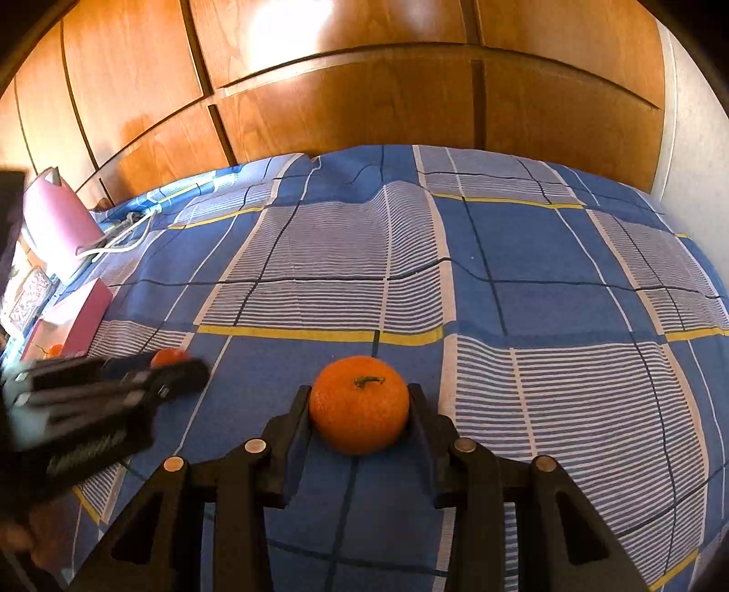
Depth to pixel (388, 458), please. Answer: 10.3 cm
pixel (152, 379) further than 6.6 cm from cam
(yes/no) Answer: yes
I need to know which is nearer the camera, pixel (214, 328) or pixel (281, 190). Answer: pixel (214, 328)
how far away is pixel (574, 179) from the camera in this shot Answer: 23.6 cm
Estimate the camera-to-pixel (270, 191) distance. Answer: 28.5 cm
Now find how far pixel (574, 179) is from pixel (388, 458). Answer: 36.4 cm
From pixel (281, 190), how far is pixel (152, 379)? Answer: 24.3 cm
